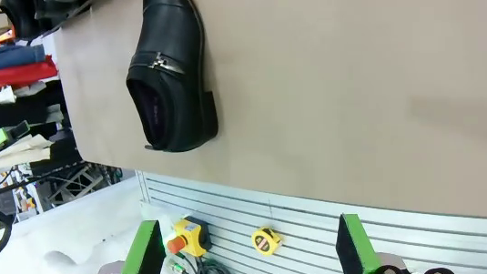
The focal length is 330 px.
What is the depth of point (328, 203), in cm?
56.5
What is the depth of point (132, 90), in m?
0.45
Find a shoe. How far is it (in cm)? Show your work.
Location: (165, 82)
Edges: (130, 65), (203, 54)
Size in pixels = sqrt((203 - 130)**2 + (65 - 54)**2) = 74 px
True size ~ 10.2 cm
Distance = focal length * true size / size in pixels = 330 * 10.2 / 74 = 45.5 cm
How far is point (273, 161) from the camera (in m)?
0.43
